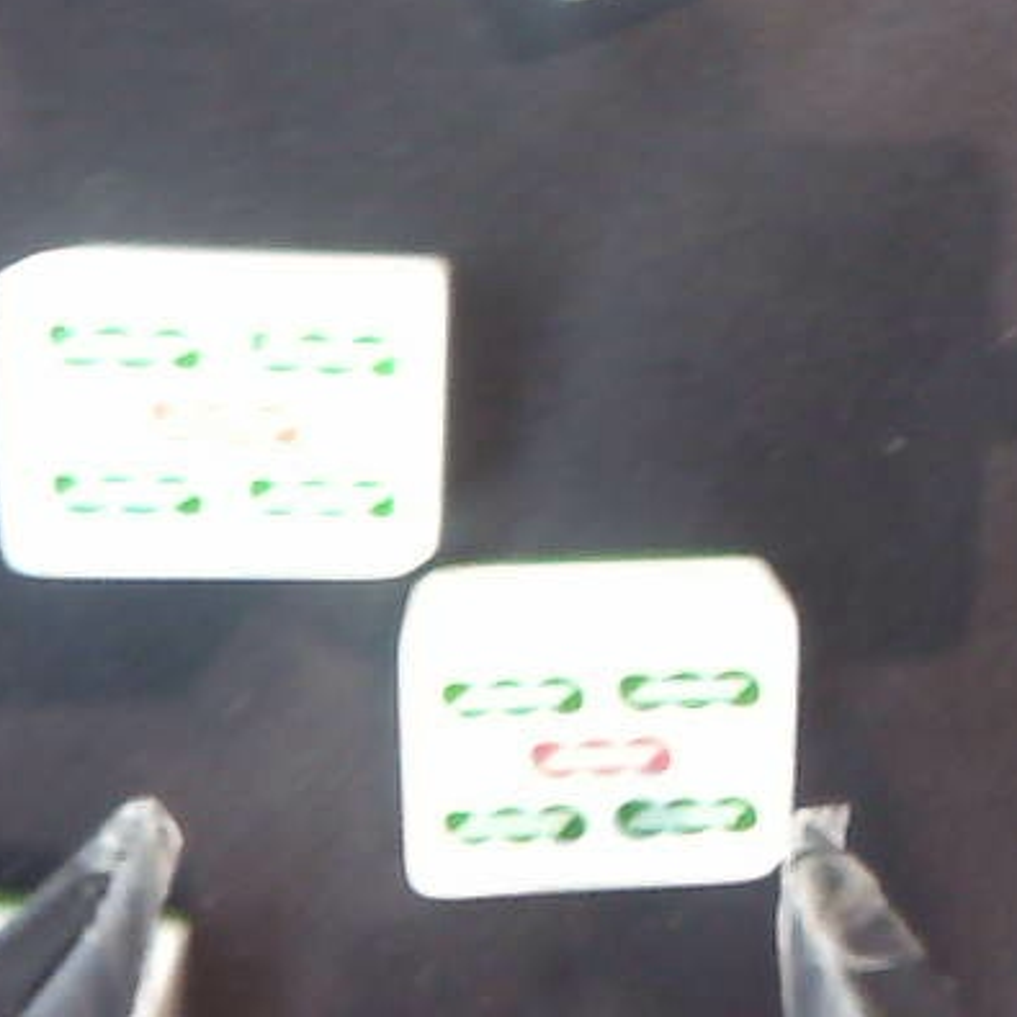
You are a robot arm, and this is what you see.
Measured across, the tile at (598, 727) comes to 1.8in.
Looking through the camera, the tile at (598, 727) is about 5.2in away.
